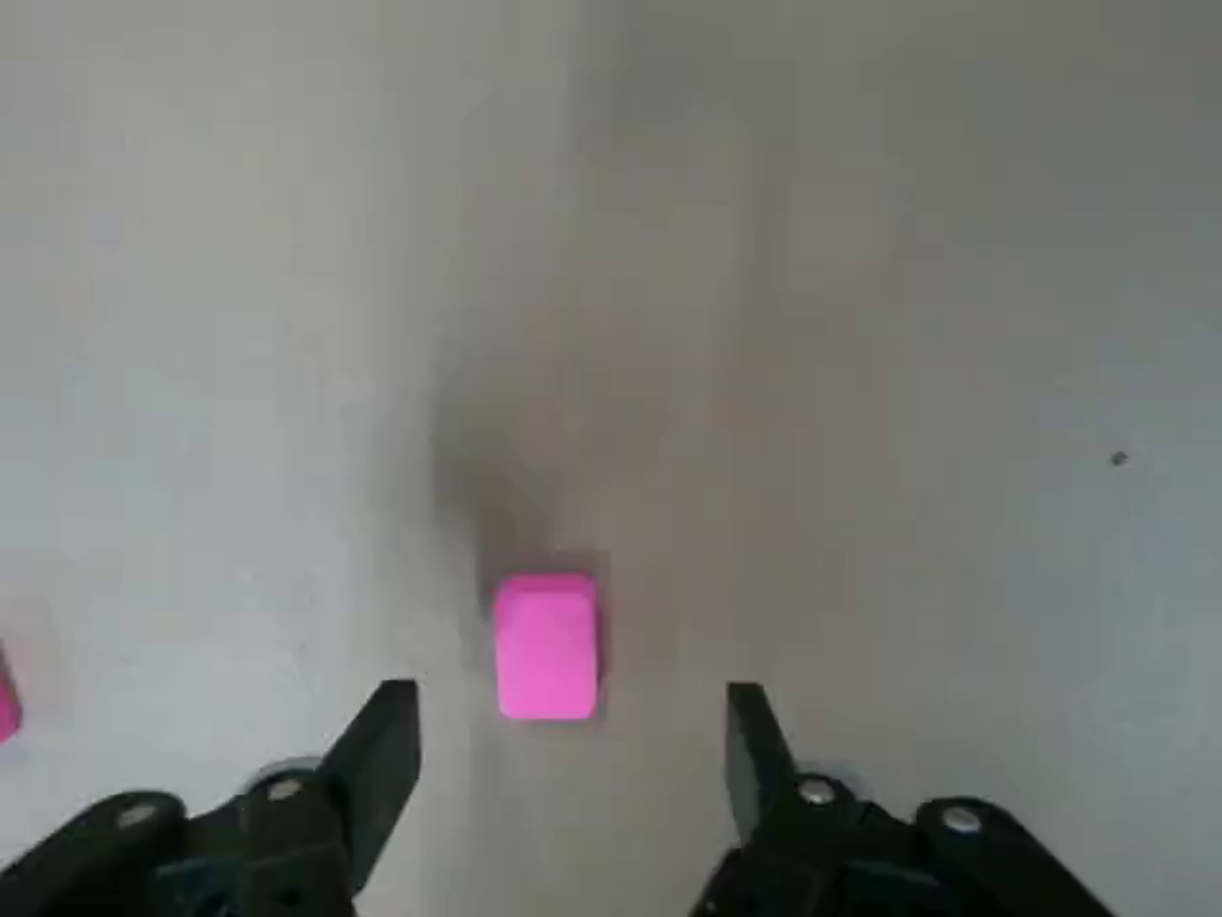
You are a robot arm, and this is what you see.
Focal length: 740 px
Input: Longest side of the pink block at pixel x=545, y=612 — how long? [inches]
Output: 1.3 inches end to end.
